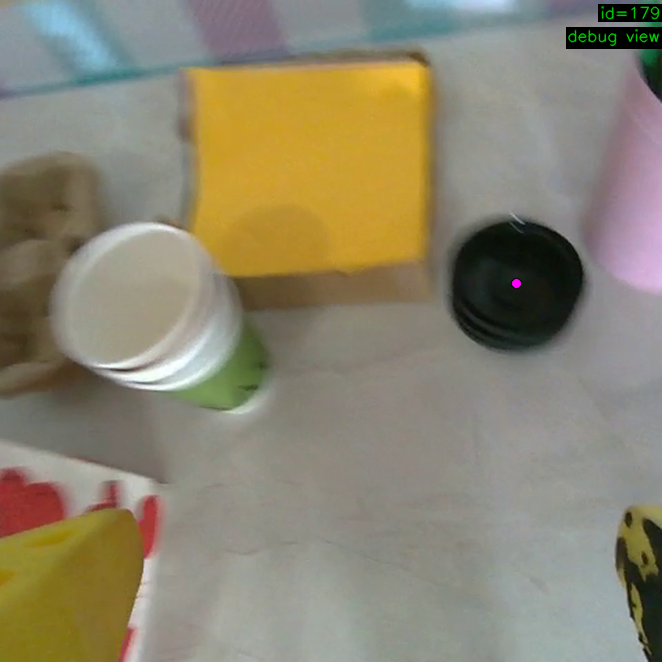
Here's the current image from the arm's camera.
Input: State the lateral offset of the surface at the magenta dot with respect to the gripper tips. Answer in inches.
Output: Best guess: 3.8in to the right.
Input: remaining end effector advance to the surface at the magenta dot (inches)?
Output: Something like 11.0in.
